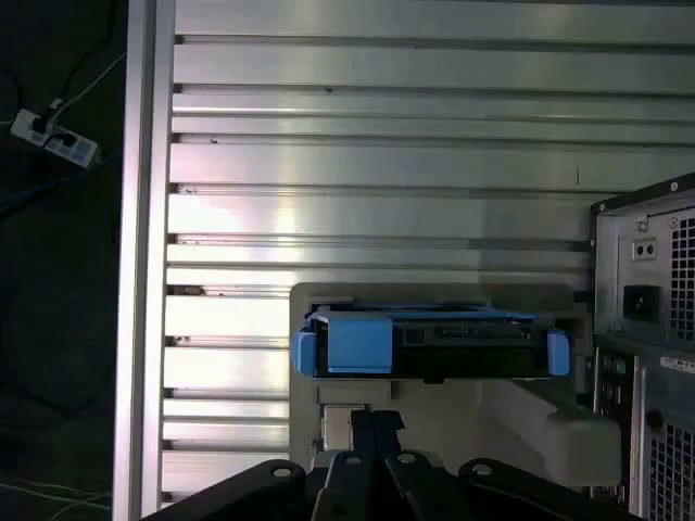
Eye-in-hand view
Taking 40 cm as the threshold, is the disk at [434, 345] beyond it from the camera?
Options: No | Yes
No
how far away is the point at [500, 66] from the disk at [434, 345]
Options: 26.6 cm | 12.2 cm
26.6 cm
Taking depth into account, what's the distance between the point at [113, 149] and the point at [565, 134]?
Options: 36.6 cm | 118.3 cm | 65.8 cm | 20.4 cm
118.3 cm
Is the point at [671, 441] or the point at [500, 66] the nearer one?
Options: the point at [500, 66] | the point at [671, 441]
the point at [671, 441]
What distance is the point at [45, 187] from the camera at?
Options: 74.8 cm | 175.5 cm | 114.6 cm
114.6 cm
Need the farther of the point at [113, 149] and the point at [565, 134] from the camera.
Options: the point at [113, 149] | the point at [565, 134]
the point at [113, 149]
